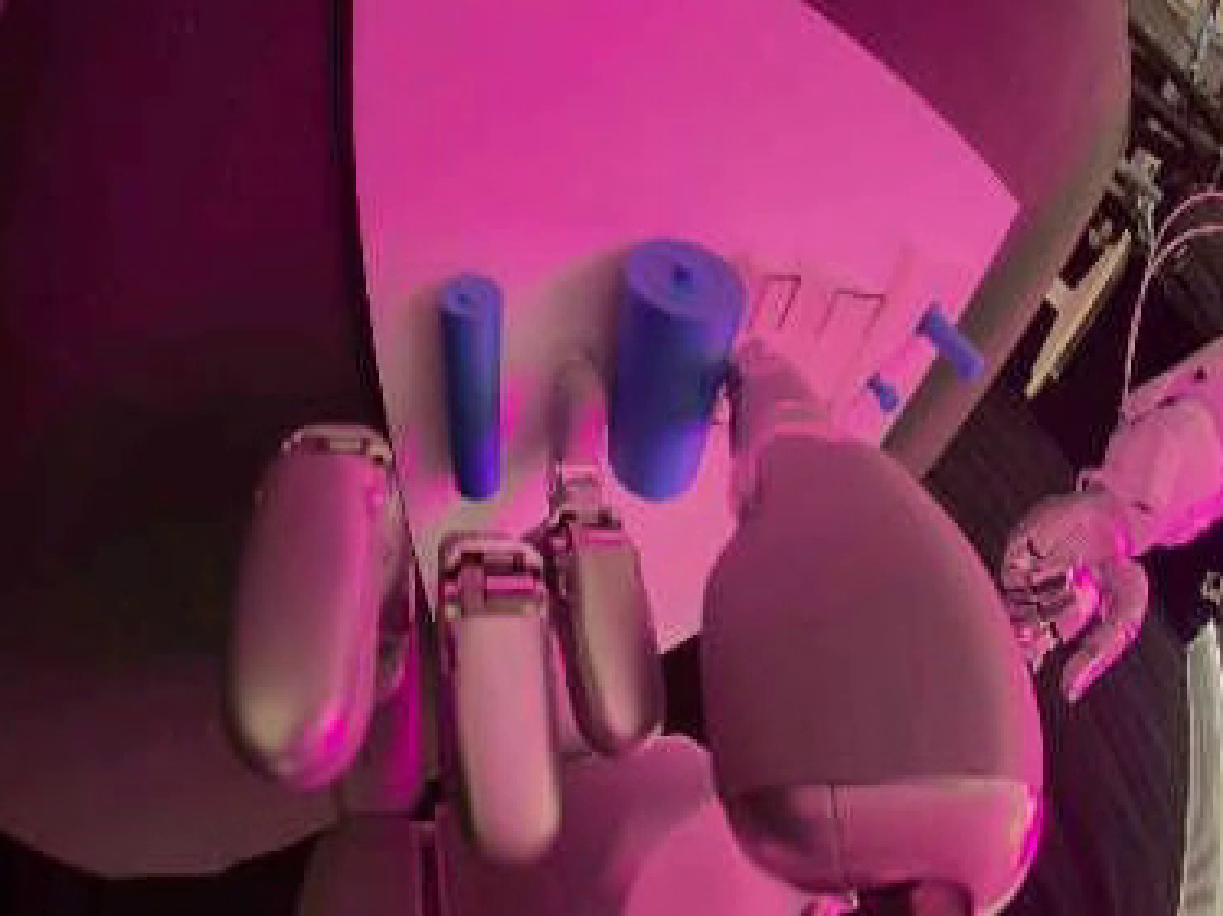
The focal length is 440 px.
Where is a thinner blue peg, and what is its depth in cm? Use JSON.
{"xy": [475, 377], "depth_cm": 9.4}
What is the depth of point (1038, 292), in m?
0.444
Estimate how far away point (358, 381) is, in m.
0.094
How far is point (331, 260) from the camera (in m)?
0.074
